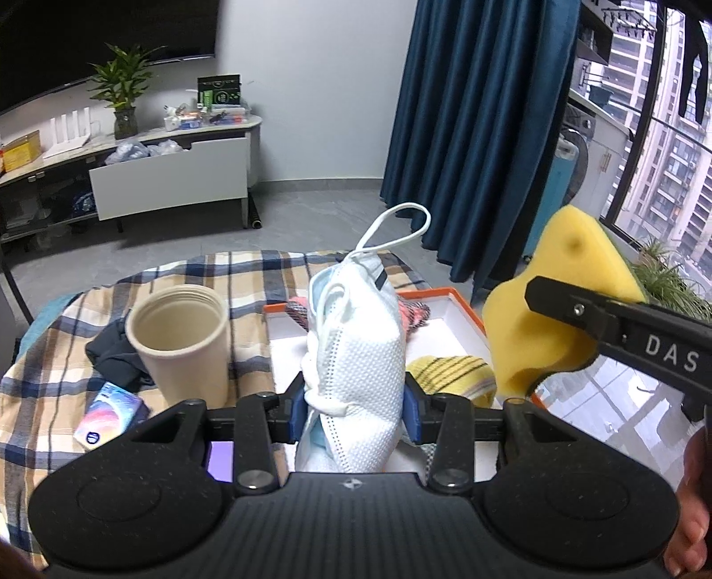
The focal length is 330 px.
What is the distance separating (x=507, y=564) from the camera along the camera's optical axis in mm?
35

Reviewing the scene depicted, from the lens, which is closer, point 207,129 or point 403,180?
point 207,129

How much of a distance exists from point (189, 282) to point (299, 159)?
43.66 inches

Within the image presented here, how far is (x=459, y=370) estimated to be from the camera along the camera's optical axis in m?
0.232

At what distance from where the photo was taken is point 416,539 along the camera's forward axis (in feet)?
0.141

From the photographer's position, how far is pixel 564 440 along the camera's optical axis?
0.237 feet

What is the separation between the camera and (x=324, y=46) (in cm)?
96.6

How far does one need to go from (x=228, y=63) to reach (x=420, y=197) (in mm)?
888

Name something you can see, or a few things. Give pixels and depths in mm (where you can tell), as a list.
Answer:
- white face mask [356,351]: 114 mm
- dark crumpled garment [113,356]: 217 mm
- TV cabinet [169,177]: 803 mm
- plaid cloth [58,356]
- small colourful packet [109,419]: 186 mm
- beige cup [182,343]

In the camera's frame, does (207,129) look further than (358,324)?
Yes

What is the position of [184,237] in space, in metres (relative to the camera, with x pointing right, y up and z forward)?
(-0.609, 0.238, 1.019)

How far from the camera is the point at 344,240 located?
3.692 ft

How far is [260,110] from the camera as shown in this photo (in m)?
1.076

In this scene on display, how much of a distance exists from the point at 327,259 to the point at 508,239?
0.601 meters

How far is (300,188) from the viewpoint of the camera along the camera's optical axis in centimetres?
138.3

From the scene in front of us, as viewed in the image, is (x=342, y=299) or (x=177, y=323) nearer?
(x=342, y=299)

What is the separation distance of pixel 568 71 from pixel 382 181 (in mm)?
1032

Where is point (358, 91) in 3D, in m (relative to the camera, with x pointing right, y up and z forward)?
(-0.001, 0.867, 1.140)
